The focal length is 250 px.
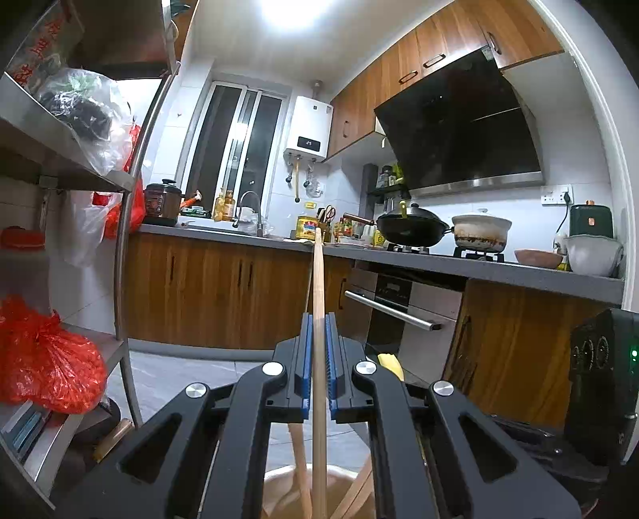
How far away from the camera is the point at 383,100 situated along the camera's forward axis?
1.237 m

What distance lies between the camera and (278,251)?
1.446 meters

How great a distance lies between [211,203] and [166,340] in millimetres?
1162

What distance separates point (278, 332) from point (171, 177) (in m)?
1.348

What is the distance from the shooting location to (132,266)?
1117mm

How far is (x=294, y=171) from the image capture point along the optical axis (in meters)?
1.974

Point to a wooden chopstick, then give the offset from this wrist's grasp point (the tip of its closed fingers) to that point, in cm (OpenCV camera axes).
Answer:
(318,319), offset (0.1, -0.7, -1.5)

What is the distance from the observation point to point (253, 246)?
54.56 inches

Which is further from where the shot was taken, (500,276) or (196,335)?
(196,335)

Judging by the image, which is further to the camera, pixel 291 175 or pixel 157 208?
pixel 291 175

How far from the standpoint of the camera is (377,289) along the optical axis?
90.5 cm

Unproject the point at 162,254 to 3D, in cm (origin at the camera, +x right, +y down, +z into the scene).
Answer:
(-85.9, -4.3, 118.4)

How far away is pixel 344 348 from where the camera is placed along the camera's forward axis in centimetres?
9.3

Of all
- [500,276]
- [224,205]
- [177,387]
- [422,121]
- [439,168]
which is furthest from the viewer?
[224,205]

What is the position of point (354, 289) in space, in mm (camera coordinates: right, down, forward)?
(165, 119, 1056)

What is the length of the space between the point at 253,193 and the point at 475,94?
1699mm

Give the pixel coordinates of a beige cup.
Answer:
(280, 485)

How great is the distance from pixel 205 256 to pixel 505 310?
4.470 ft

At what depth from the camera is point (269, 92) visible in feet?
6.396
